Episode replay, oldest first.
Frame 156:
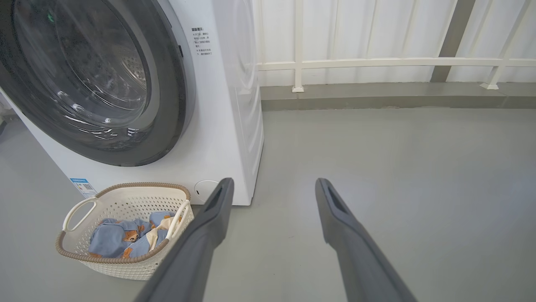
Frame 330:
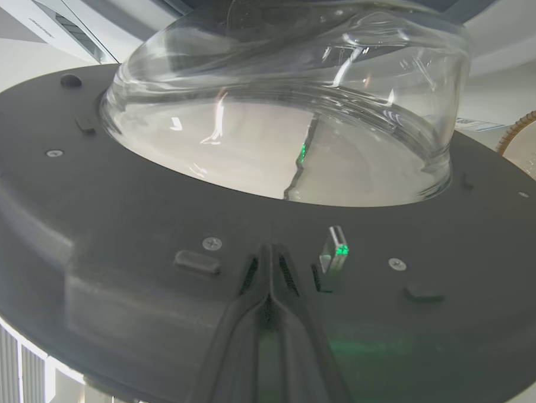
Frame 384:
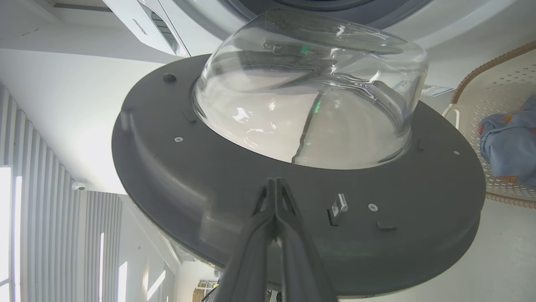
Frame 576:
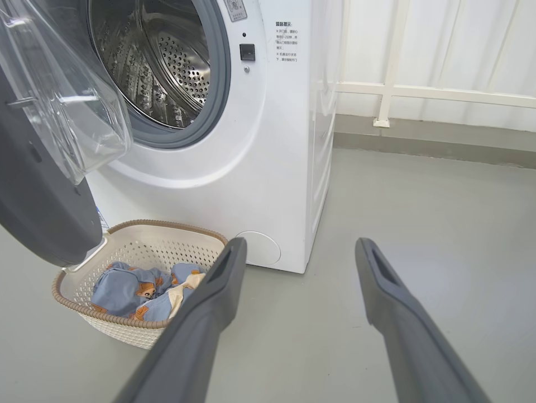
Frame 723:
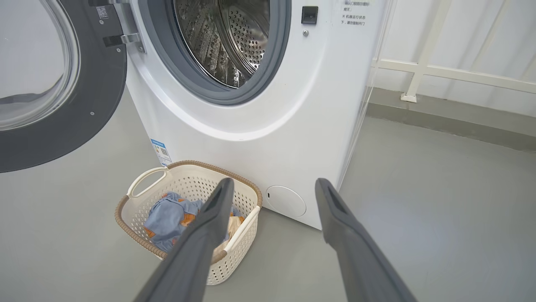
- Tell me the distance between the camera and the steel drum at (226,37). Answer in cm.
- 65.0 cm
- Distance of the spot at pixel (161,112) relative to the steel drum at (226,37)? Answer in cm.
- 31.6 cm
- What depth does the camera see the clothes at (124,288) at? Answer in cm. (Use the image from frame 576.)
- 53.0 cm
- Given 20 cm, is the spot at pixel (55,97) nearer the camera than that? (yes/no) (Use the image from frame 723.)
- No
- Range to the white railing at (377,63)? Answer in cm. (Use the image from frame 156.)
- 112.5 cm
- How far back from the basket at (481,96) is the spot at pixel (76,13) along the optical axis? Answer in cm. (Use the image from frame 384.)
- 85.8 cm
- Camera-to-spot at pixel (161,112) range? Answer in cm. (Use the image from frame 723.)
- 53.2 cm
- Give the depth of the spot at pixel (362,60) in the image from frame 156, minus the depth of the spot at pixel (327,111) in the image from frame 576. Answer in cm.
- 54.9 cm
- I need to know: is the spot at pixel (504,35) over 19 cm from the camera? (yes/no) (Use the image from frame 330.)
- Yes
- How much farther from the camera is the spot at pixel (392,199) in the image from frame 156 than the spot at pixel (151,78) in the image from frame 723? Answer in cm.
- 13.3 cm
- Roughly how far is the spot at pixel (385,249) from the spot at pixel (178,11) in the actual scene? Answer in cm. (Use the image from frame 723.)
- 72.5 cm
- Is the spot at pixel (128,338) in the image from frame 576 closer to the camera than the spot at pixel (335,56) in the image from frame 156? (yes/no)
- Yes
